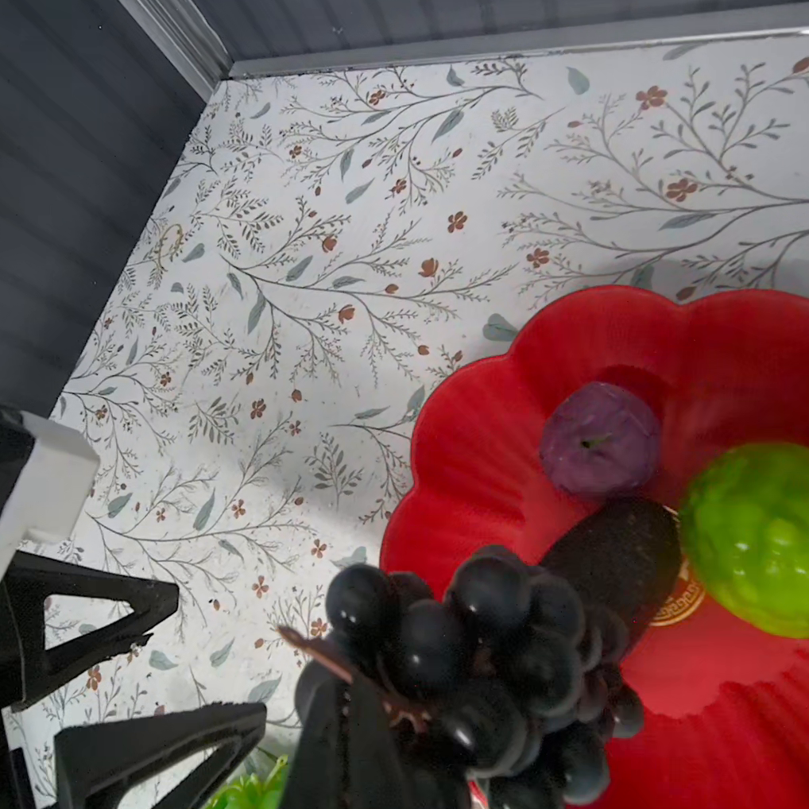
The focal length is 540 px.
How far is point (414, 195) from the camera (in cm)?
44.1
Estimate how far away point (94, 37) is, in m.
0.590
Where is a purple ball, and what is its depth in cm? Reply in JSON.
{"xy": [601, 434], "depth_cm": 25.7}
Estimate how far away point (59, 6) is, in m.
0.558
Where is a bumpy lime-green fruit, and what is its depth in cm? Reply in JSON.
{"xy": [782, 533], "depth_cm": 20.0}
